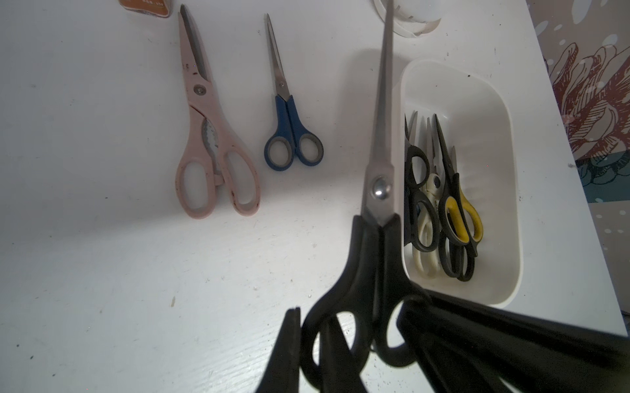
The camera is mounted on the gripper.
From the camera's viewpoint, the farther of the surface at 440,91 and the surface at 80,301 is the surface at 440,91.
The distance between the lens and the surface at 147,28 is 218 millimeters.
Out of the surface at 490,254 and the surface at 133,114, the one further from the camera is the surface at 490,254.
